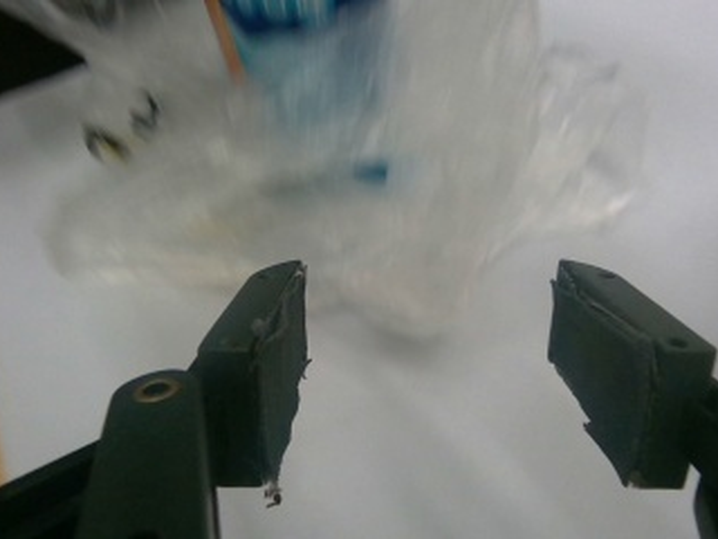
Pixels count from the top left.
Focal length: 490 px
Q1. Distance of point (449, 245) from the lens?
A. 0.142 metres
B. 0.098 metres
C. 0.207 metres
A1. C

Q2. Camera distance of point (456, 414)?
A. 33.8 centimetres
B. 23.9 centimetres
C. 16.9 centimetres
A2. C

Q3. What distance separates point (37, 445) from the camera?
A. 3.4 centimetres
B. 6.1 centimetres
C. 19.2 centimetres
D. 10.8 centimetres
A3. C

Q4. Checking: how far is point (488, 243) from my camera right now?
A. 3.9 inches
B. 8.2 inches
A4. B

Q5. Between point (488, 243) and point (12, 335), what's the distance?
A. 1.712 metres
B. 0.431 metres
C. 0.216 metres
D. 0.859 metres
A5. C

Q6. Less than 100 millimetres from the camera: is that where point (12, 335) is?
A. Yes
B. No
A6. B

